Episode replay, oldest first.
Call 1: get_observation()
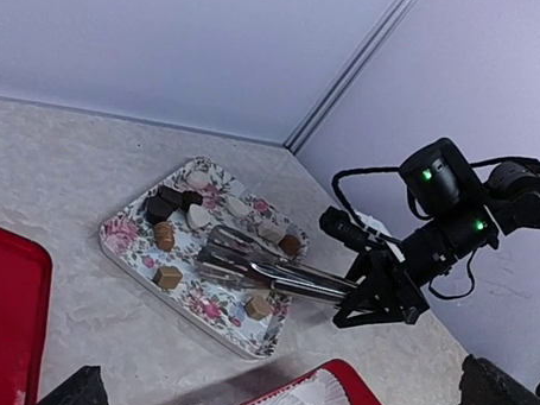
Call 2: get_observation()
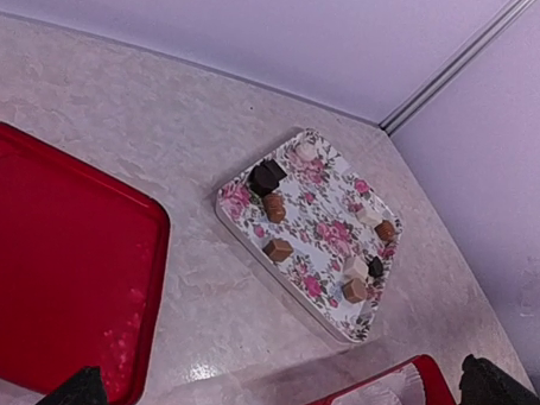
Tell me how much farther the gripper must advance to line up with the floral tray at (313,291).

about 27.0 cm

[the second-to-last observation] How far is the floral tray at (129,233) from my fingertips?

about 36.8 cm

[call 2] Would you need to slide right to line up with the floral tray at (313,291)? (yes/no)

yes

